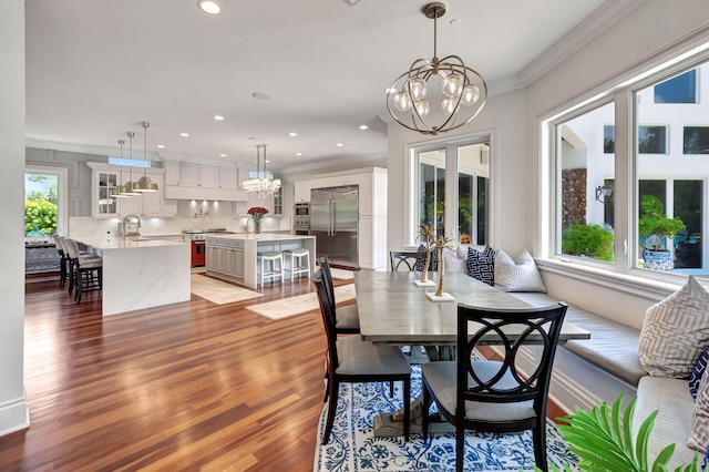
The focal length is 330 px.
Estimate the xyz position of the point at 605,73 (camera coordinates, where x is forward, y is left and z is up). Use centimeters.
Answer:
(250, -190, 123)

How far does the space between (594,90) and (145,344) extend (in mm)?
4488

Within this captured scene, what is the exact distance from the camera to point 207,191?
8445 millimetres

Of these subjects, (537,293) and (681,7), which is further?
(537,293)

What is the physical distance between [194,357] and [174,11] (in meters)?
2.72

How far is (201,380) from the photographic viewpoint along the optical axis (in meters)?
2.46

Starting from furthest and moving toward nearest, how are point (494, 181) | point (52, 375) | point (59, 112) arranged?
1. point (59, 112)
2. point (494, 181)
3. point (52, 375)

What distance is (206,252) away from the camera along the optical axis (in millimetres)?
6902

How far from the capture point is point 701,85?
1976 millimetres

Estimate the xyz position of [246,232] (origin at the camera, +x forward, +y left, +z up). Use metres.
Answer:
(7.23, 2.36, 0.08)

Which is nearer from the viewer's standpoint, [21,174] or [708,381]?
[708,381]

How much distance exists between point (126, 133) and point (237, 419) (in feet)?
19.3

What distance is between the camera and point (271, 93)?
402 cm

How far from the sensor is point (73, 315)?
13.2 ft

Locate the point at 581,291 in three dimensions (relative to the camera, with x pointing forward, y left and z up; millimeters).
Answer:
(2797, -1915, -473)

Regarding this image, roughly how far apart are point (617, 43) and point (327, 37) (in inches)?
85.9

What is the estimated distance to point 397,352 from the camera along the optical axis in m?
1.93

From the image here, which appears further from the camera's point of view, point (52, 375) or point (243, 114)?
point (243, 114)

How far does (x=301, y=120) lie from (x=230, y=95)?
1265 millimetres

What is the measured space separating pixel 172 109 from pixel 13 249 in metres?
3.31

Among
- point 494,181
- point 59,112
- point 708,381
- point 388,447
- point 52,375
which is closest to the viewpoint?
point 708,381

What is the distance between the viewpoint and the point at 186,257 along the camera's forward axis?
471 cm

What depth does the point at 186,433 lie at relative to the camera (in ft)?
6.10
